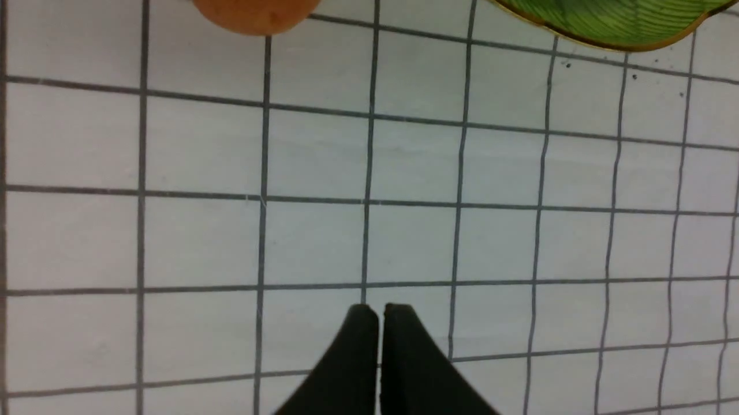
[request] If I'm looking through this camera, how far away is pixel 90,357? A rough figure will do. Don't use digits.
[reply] Eight inches
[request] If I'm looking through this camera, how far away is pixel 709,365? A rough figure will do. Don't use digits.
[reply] Thirteen inches
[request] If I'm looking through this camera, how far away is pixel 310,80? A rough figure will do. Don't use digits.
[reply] Nine inches
